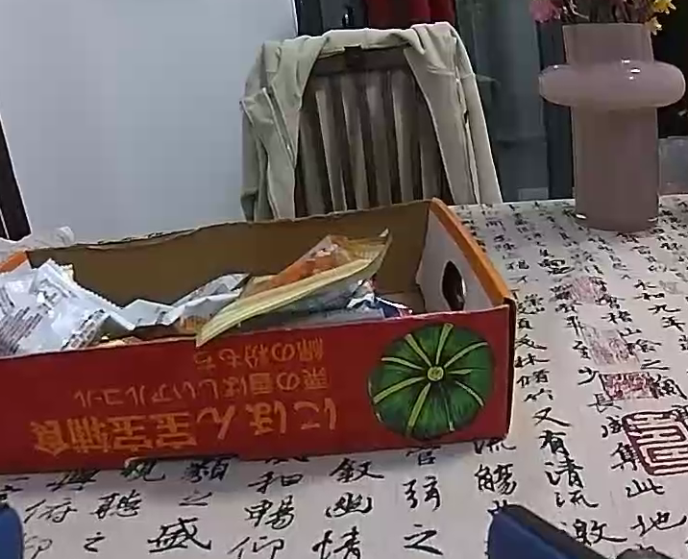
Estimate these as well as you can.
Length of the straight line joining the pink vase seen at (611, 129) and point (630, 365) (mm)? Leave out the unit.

328

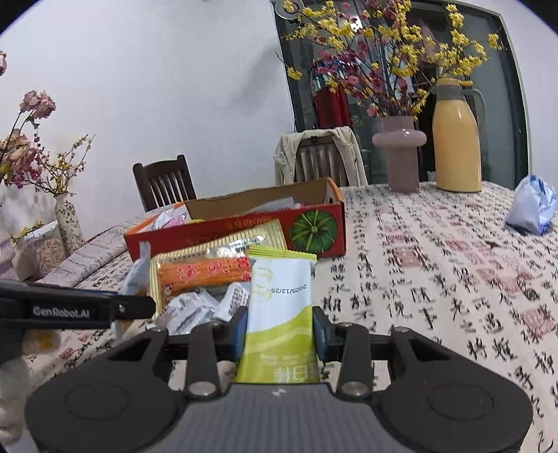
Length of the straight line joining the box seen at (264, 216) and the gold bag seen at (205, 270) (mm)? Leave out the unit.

96

